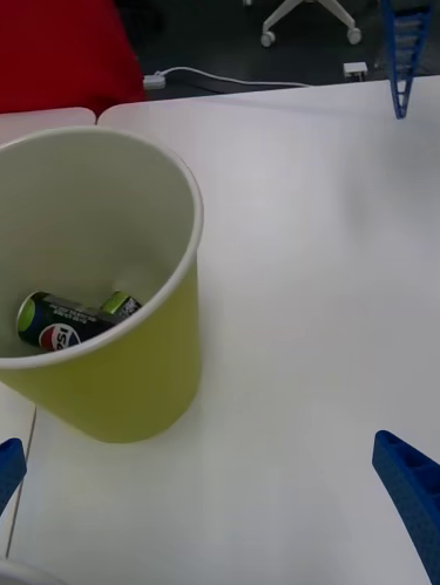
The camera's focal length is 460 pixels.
Can you tell how far the surface at (163, 379) is from the camera, in cm? No need to be exact.
=> 35 centimetres.
I wonder if the can seen at (75, 318) is further away from the camera than the surface at (241, 278). True or false?
=> False.
Length of the straight line joining the surface at (241, 278) and the green bin seen at (113, 374), in cm? No need to be exact.
=> 28 centimetres.
Could you figure out which of the green bin seen at (113, 374) and the surface at (288, 455) is farther away?
=> The surface at (288, 455).
Estimate how far the can seen at (75, 318) lies from the surface at (288, 455) in the physical scene. Give it in cm. No need to be exact.
=> 23 centimetres.
When you look at this picture and think about how far things are from the camera, which would you say is nearer, the surface at (354, 548) or the surface at (59, 372)?
=> The surface at (59, 372).
